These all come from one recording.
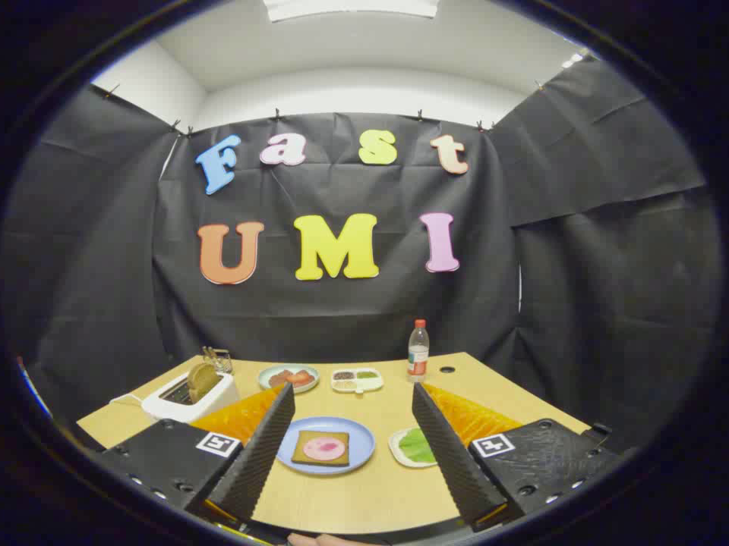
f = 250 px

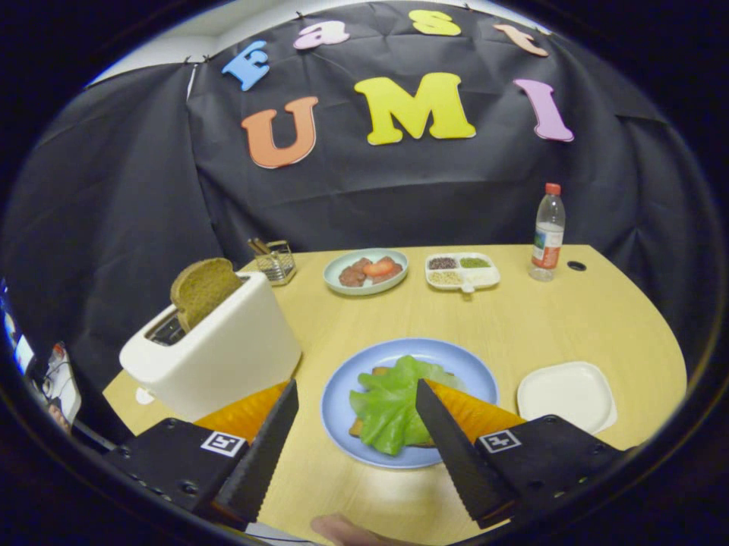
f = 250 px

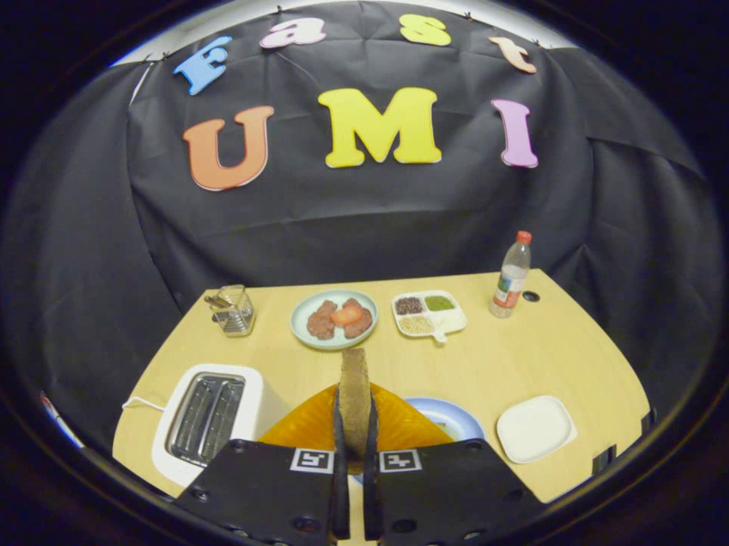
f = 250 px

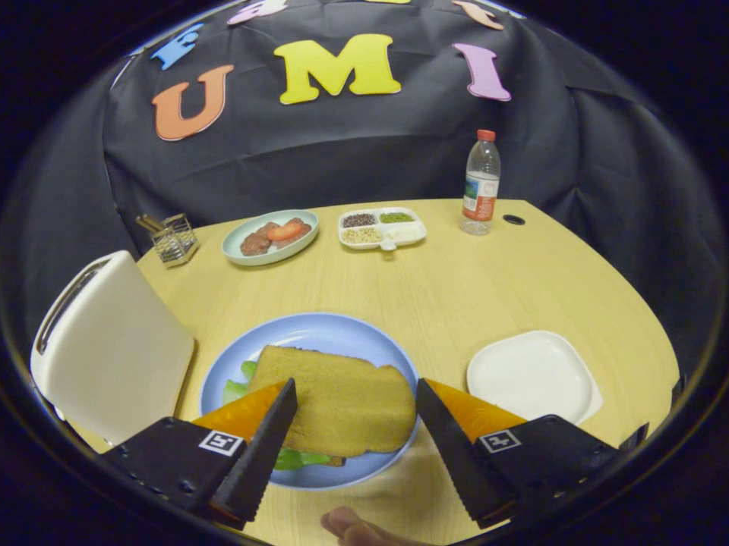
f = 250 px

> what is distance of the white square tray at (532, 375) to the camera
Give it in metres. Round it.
0.18 m
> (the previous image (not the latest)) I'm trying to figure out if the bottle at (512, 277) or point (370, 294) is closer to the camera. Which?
the bottle at (512, 277)
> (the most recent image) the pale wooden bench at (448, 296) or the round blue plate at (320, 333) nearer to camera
the round blue plate
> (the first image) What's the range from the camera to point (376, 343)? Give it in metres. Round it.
1.02 m
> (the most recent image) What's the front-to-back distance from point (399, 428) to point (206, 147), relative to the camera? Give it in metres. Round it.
0.40 m
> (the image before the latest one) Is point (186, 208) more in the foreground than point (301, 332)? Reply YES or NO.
NO
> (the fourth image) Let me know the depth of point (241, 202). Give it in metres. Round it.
0.68 m
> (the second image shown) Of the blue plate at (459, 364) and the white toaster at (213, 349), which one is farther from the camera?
the blue plate
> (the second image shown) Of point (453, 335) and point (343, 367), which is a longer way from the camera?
point (453, 335)
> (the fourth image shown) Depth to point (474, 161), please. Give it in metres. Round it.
0.36 m
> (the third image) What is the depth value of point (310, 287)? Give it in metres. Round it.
0.72 m
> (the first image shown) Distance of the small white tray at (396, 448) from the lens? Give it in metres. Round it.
0.35 m
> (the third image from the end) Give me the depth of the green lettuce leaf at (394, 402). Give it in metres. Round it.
0.22 m
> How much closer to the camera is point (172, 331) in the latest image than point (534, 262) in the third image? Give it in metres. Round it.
0.64 m
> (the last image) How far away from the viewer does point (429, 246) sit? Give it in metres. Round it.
0.42 m
